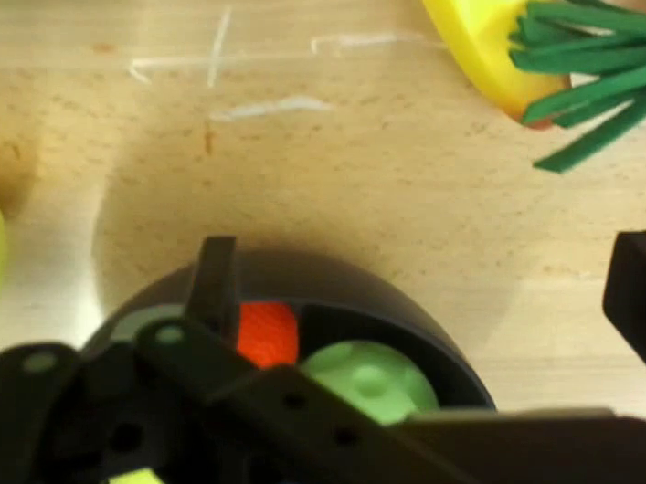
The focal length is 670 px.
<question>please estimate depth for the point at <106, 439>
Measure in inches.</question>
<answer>Roughly 4.1 in from the viewpoint.</answer>
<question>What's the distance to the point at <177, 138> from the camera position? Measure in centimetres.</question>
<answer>Roughly 23.7 cm.</answer>
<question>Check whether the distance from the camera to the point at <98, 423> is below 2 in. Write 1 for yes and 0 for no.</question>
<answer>0</answer>
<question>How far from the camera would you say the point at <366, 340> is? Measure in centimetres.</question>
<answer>It's roughly 27.9 cm from the lens.</answer>
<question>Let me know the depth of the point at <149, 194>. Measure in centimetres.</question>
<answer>Roughly 24.8 cm from the viewpoint.</answer>
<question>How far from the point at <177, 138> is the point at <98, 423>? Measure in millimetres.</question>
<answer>About 151 mm, straight-line.</answer>
